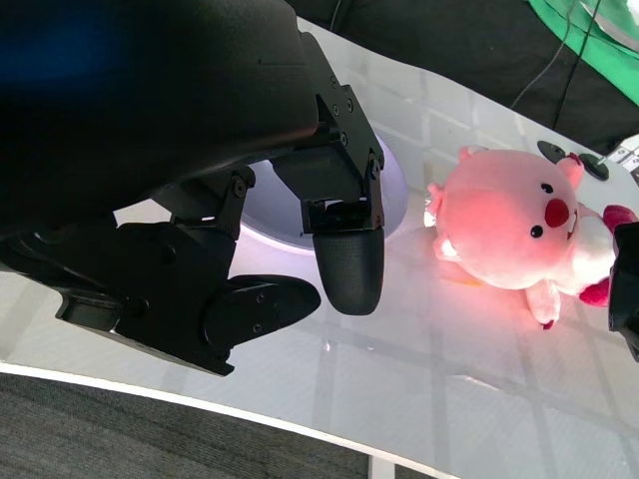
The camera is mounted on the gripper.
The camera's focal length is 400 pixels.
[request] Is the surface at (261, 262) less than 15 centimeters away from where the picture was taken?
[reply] Nope.
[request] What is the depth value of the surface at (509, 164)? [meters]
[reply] 0.303 meters.
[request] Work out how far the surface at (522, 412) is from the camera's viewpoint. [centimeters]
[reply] 29.9 centimeters.
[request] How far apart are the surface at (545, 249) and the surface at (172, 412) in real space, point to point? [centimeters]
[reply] 85.5 centimeters.
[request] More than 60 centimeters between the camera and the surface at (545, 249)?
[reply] Nope.
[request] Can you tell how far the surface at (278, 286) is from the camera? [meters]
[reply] 0.119 meters.
